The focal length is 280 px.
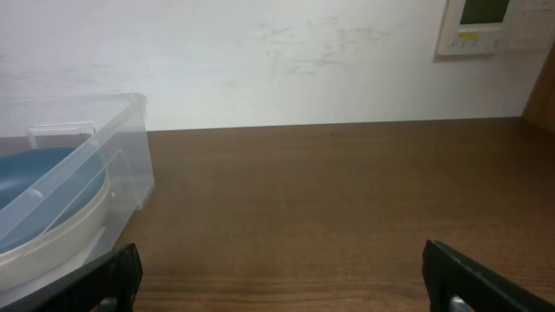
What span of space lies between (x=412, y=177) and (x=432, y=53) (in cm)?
28.0

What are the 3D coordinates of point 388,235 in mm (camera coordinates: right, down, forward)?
(135, 95, 331)

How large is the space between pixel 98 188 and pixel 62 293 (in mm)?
281

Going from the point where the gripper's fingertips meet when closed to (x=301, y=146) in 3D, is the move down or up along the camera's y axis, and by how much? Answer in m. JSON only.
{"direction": "up", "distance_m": 0.050}

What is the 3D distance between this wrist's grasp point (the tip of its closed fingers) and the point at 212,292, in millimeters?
215

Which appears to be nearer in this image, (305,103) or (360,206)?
(360,206)

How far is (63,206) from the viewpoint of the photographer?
0.774ft

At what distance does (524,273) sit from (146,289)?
0.380 m

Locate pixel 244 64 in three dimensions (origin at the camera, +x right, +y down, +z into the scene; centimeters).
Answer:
(-6.1, -18.4, 57.1)

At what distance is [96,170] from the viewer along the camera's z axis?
0.285 m

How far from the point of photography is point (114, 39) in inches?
21.43

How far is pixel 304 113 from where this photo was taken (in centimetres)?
62.0

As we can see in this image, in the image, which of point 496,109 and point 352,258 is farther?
point 496,109

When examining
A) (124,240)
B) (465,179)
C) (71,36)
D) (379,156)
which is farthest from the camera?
(71,36)

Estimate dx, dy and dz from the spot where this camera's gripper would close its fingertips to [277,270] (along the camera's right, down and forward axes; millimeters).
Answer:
(2, 87, 199)

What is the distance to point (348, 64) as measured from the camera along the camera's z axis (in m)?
0.566

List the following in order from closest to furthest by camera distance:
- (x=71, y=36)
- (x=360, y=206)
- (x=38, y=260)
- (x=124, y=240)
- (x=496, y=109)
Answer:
(x=38, y=260) < (x=124, y=240) < (x=360, y=206) < (x=71, y=36) < (x=496, y=109)

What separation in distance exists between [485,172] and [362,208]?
229 millimetres

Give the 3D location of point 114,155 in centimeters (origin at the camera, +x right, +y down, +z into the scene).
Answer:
(-18.5, 0.1, 32.2)

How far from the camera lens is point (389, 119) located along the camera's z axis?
625 millimetres

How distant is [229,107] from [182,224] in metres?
0.319

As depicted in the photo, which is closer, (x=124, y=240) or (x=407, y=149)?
(x=124, y=240)

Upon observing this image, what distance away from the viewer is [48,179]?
213 mm

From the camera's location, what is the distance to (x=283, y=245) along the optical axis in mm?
324

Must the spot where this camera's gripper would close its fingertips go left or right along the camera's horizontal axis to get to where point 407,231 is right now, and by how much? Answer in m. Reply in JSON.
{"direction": "right", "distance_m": 0.159}

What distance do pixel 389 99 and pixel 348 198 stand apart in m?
0.308

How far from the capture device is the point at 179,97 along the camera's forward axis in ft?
1.973
